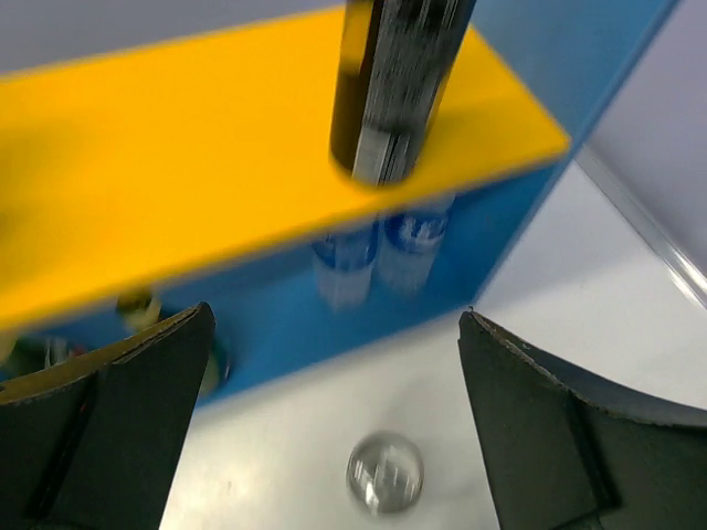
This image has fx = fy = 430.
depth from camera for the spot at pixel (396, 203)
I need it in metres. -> 0.271 metres
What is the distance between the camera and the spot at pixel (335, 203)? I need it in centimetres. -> 25.9 centimetres
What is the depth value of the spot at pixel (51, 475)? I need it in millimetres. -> 71 millimetres
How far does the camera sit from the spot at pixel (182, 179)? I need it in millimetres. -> 263 millimetres
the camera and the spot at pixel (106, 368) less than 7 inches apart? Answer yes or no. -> Yes
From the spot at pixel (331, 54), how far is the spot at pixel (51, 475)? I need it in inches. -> 12.8 inches
